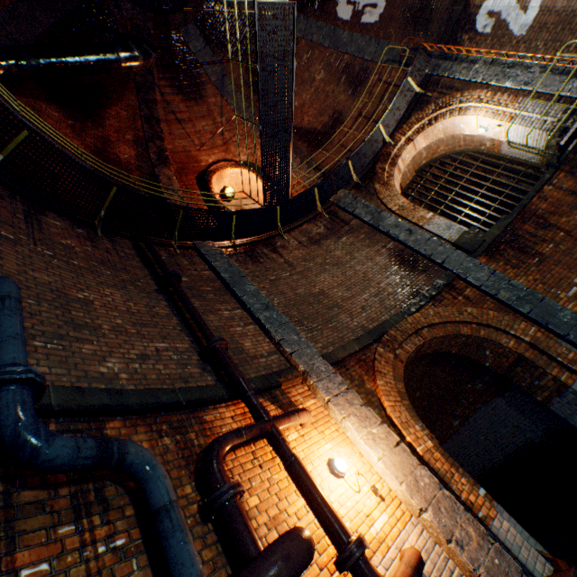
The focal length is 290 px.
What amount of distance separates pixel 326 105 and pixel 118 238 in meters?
10.1

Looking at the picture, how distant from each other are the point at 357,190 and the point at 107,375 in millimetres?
9983

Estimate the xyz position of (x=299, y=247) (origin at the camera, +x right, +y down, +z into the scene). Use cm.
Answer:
(37, -136, 959)

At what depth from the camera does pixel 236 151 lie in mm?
12094

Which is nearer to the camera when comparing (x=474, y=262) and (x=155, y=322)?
(x=155, y=322)

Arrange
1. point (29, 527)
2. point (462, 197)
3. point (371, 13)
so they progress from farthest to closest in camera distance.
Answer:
point (462, 197) → point (371, 13) → point (29, 527)

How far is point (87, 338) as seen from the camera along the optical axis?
141 inches

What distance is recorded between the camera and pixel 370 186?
1065cm

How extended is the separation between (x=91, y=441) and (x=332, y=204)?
10150 mm

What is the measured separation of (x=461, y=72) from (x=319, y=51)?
18.7ft

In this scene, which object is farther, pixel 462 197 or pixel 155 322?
pixel 462 197

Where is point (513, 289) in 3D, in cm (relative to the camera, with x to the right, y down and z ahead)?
(561, 3, 719)

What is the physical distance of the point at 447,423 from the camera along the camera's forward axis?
10359mm

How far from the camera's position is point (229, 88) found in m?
12.0

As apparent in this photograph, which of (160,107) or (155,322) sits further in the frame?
(160,107)

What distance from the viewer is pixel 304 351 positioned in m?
5.86

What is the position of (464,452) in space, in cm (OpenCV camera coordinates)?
(630, 585, 1031)

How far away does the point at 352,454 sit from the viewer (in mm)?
4465

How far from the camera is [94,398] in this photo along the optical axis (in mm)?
2805

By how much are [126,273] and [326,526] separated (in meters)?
5.21

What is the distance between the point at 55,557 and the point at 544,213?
35.7ft

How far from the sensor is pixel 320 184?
397 inches

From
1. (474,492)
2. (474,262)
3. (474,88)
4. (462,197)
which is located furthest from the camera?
(462,197)
